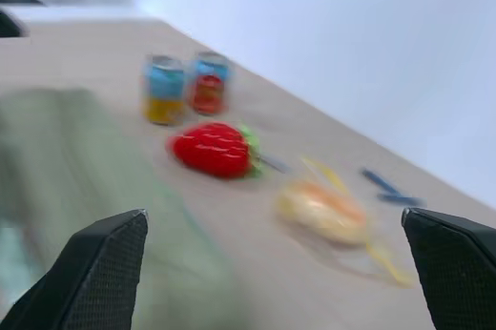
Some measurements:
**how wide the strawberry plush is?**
6.9 cm.

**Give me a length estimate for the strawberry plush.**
11.1 cm.

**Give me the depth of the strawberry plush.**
46.8 cm.

